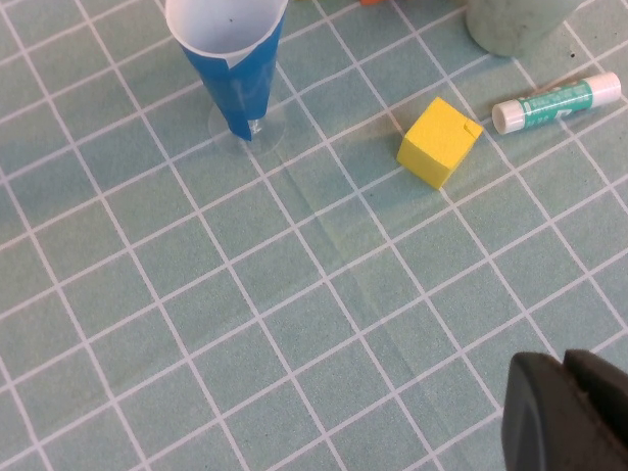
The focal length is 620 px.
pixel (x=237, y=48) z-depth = 13.6 in
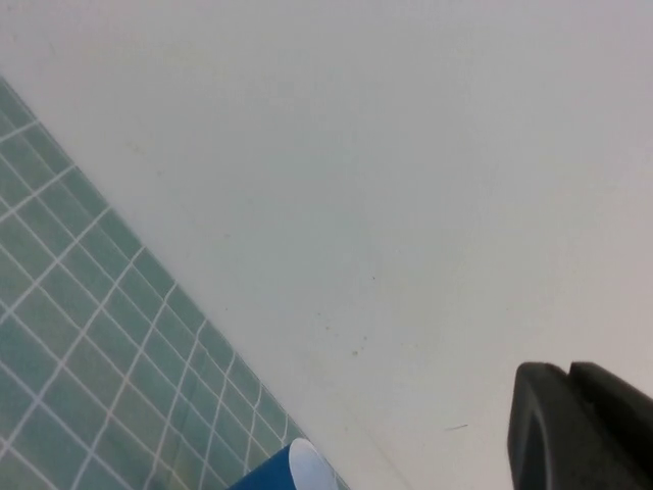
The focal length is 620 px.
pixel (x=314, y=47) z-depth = 21.5 in
